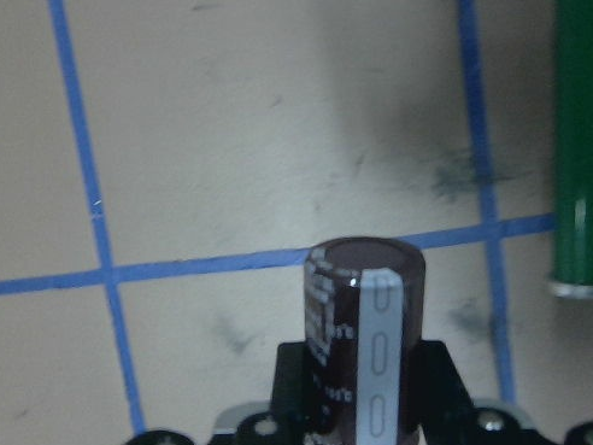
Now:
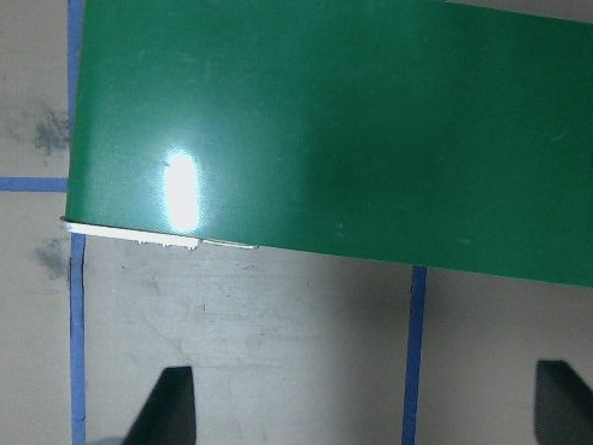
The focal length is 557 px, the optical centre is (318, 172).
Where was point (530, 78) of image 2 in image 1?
out of view
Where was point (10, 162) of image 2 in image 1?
[409, 218]
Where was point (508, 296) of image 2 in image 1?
out of view
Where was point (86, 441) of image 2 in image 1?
out of view
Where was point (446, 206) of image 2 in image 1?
out of view
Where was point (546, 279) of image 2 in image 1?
out of view
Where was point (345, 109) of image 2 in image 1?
out of view
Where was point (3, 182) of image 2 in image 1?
[404, 242]
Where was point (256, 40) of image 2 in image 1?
out of view
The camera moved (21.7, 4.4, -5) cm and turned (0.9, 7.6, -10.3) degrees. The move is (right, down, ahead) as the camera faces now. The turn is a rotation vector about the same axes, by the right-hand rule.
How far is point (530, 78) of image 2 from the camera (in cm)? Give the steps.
In image 1: out of view, so can't triangulate
Estimated depth ≈ 32.2 cm
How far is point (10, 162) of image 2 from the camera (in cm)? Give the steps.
In image 1: (409, 218)
Lens distortion: small
Corrected for the turn = (409, 218) rotated by (-0.9, -7.6, 10.3) degrees = (324, 235)
Parallax in x = 324 − 10 = 314 px
Pixels from centre = 324 − 318 = 6 px
Depth = (focal length × move right − pixels from centre × move ahead) ÷ parallax = (557 × 21.7 − 6 × (-5)) ÷ 314 = (12086.9 − (-30)) ÷ 314 = 12116.9 ÷ 314 = 38.6 cm
